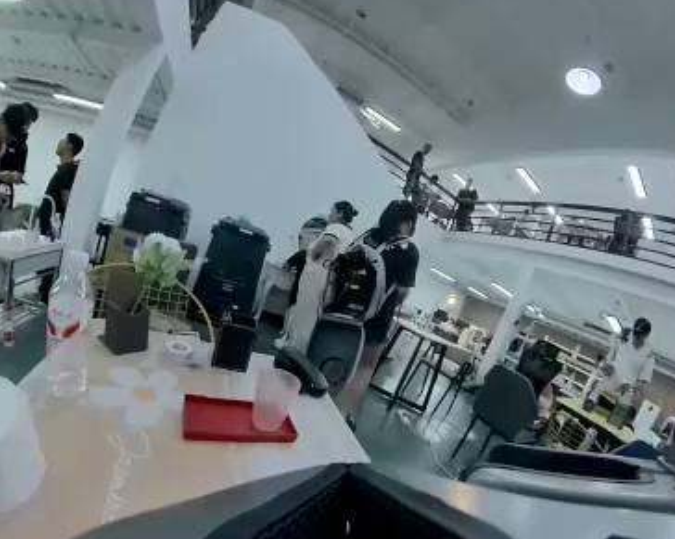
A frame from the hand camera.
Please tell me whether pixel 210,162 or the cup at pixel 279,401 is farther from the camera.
Pixel 210,162.

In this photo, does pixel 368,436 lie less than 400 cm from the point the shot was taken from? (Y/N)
Y.

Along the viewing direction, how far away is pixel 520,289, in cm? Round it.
427 cm.

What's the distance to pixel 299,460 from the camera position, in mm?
380 mm.

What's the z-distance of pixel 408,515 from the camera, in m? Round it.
0.06 m.

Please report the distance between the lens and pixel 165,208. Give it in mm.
2259 mm.

